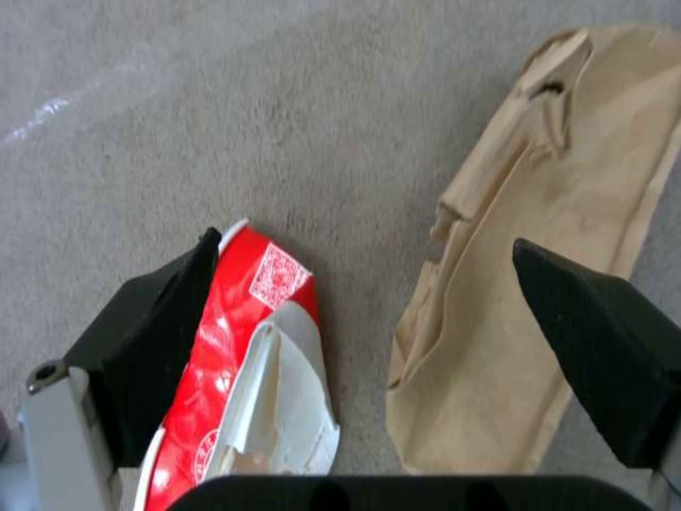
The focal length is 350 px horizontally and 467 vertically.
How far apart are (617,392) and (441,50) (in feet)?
0.670

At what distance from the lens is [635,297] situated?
85 mm

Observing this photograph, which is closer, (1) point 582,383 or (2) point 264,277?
(1) point 582,383

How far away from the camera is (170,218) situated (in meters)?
0.269

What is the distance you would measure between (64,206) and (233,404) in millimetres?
248

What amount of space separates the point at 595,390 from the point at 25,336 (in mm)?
383

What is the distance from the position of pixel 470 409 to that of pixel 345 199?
0.125 m

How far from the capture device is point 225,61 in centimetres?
28.3

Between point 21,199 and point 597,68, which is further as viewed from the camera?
point 21,199

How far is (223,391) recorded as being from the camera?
0.211 m

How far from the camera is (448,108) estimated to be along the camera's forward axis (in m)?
0.228

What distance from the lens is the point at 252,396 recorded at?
169 millimetres

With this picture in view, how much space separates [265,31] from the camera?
0.278m

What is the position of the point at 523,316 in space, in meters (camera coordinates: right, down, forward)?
(0.084, 0.021, 0.161)

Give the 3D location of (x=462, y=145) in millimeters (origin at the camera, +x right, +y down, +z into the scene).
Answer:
(77, -54, 221)

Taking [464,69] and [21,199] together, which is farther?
[21,199]

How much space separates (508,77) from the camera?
0.222 metres

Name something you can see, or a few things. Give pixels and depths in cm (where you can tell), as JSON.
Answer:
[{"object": "carton", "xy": [241, 341]}, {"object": "bag", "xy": [482, 320], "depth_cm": 16.1}]
